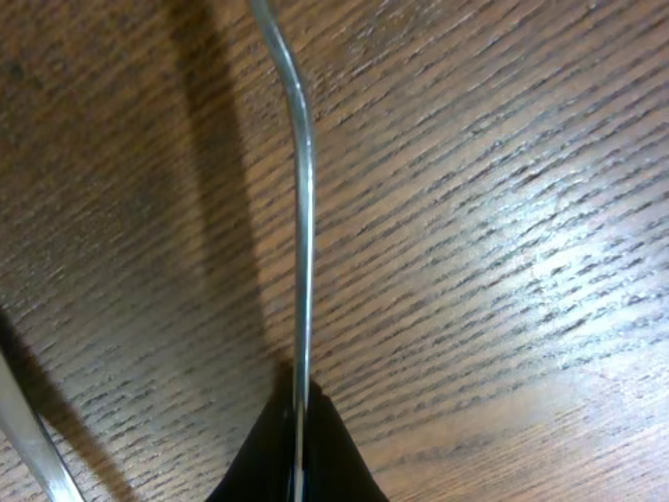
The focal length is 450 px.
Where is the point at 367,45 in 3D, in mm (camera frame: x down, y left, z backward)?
(-31, -5, -68)

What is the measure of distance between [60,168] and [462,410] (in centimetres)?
9.2

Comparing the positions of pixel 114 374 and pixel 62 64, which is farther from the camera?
pixel 114 374

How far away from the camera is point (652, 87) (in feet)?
0.247

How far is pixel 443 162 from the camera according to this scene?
7.7 centimetres

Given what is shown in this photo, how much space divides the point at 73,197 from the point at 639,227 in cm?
10.0

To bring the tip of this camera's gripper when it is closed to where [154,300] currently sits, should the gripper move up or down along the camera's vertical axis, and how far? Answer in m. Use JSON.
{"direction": "up", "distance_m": 0.025}

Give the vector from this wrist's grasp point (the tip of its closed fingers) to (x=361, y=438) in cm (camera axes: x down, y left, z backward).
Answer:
(0.7, -1.4, -0.6)

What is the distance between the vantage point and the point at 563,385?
0.327 feet

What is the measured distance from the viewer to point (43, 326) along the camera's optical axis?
8.0 centimetres

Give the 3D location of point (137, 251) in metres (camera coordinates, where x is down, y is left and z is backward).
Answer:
(0.000, 0.035, -0.077)

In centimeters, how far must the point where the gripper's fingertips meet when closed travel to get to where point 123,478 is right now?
4.3

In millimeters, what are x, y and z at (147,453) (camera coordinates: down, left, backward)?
(44, 41, -96)

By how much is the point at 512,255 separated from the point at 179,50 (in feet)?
0.218

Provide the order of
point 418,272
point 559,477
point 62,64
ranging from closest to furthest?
point 62,64 → point 418,272 → point 559,477

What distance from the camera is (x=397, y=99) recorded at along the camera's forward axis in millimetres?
71

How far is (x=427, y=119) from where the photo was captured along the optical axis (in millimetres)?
73

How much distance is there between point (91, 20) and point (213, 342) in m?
0.058

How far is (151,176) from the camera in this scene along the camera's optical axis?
0.072m

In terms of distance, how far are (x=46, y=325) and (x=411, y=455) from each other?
8.2 cm

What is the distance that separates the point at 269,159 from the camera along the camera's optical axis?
7.3cm

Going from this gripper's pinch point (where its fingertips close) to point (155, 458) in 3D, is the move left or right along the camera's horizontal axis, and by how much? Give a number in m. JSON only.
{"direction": "left", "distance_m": 0.031}

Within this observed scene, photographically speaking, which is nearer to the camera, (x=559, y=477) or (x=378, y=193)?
(x=378, y=193)

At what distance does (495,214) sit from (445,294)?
0.017 metres

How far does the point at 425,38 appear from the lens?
0.224 feet

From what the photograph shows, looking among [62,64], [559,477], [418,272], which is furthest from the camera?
[559,477]
